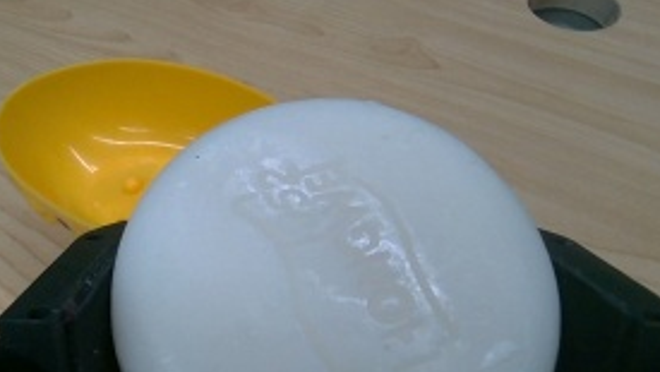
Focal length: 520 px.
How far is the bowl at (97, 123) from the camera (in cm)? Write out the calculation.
Actual span ~ 7.5 cm
Opposite edges: (21, 194), (182, 65)
Span in pixels = sqrt((182 - 21)**2 + (194 - 65)**2) = 206 px
Distance = focal length * actual span / span in pixels = 520 * 7.5 / 206 = 18.9 cm
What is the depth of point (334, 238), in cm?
6.4
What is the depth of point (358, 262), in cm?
6.3
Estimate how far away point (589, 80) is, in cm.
26.1
